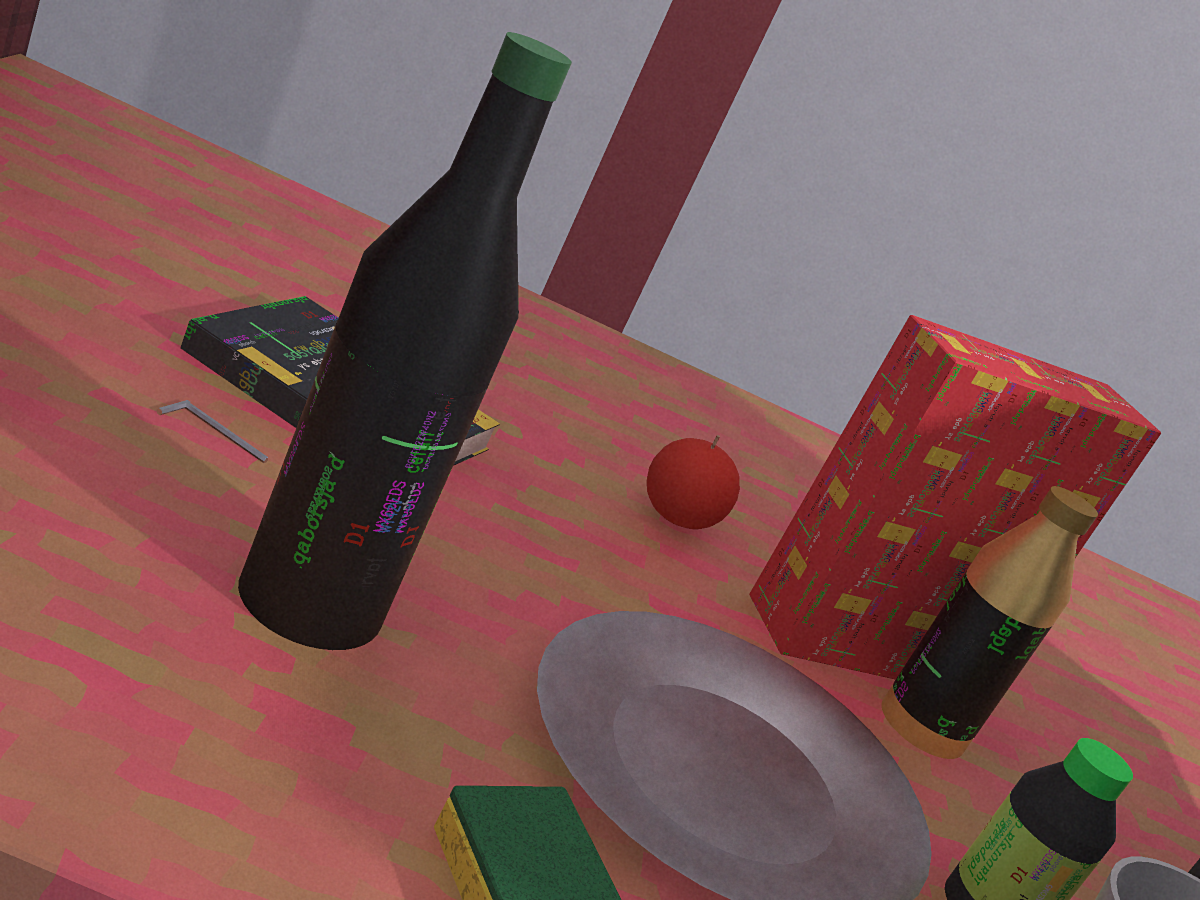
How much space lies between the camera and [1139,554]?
10.508 ft

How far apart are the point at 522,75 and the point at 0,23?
2.540ft

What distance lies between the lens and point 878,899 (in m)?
0.658

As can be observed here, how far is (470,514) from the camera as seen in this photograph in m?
0.842

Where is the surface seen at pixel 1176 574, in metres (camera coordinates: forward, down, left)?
(3.206, 0.293, -1.356)

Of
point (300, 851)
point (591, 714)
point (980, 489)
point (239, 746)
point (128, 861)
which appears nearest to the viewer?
point (128, 861)

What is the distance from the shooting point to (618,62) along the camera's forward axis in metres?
2.989

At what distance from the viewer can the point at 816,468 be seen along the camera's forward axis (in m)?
1.158

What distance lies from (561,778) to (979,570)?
29.2cm

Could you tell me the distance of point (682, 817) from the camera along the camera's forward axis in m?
0.667

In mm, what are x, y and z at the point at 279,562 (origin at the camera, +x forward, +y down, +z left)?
(651, 54, 153)

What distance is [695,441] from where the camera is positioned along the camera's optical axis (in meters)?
0.937

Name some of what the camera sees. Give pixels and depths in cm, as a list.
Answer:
- box (936, 491): 81.5 cm
- bottle (989, 628): 79.3 cm

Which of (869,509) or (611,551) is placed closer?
(869,509)

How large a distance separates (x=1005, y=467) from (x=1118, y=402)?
0.314 ft

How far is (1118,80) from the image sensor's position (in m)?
2.833

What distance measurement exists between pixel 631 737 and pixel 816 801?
0.108 metres

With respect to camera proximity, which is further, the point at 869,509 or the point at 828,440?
the point at 828,440
